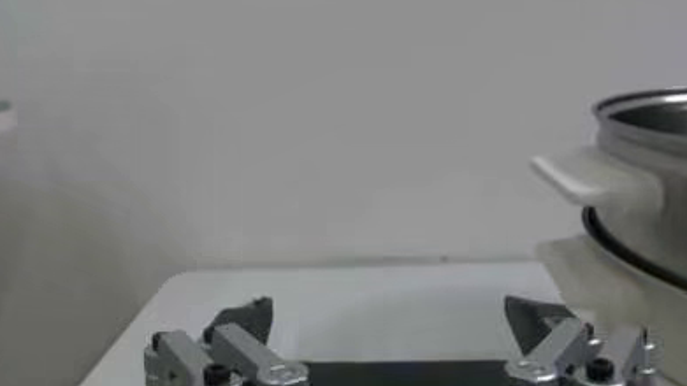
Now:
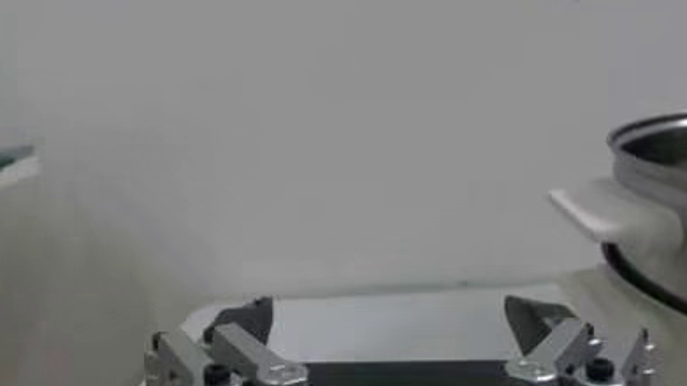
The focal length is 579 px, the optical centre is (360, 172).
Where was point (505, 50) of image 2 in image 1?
[495, 23]
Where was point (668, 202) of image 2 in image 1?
[650, 168]
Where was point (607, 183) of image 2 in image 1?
[589, 150]
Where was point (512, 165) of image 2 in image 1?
[497, 141]
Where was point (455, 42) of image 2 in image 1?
[445, 13]
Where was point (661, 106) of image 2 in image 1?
[648, 82]
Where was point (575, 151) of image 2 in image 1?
[560, 129]
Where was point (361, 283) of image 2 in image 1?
[340, 254]
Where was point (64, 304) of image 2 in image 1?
[38, 265]
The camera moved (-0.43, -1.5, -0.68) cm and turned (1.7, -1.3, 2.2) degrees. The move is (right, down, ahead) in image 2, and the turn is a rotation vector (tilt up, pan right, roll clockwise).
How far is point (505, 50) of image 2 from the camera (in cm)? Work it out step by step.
Match in image 1: (495, 23)
Lens distortion: small
With the camera's turn undone = (495, 23) rotated by (-1.7, 1.3, -2.2) degrees = (502, 35)
Shift in y = 35 − 50 = -15 px
Pixels from centre = 35 − 172 = -137 px
Depth = (focal length × move down − pixels from centre × move ahead) / shift = (579 × (-1.5) − (-137) × (-0.68)) / (-15) = (-868.5 − 93.16) / (-15) = -961.66 / (-15) = 64.1 cm
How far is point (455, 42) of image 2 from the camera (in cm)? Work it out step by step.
Match in image 1: (445, 13)
Lens distortion: small
With the camera's turn undone = (445, 13) rotated by (-1.7, 1.3, -2.2) degrees = (452, 27)
Shift in y = 27 − 42 = -15 px
Pixels from centre = 27 − 172 = -145 px
Depth = (focal length × move down − pixels from centre × move ahead) / shift = (579 × (-1.5) − (-145) × (-0.68)) / (-15) = (-868.5 − 98.6) / (-15) = -967.1 / (-15) = 64.5 cm
